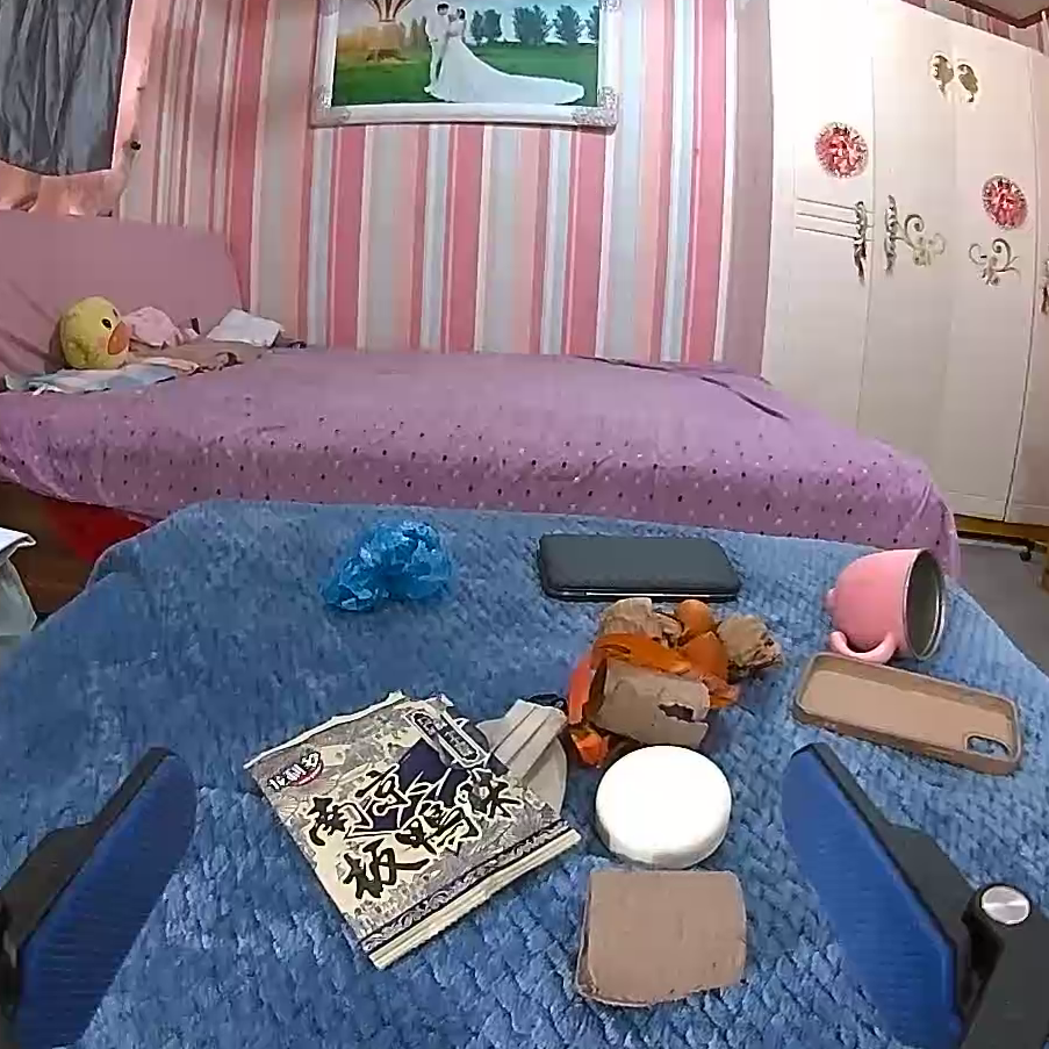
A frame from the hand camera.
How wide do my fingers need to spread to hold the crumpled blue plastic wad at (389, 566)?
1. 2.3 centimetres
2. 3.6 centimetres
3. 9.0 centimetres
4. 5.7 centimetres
4.
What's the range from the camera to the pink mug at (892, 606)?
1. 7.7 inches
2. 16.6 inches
2.
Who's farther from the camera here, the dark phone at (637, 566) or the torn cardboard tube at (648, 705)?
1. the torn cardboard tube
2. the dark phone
2.
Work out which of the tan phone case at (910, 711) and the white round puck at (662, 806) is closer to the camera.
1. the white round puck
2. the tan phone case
1.
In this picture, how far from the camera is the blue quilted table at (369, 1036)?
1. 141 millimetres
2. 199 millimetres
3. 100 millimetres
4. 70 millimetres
2.
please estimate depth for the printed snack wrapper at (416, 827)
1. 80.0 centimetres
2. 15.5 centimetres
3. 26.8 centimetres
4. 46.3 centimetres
3.
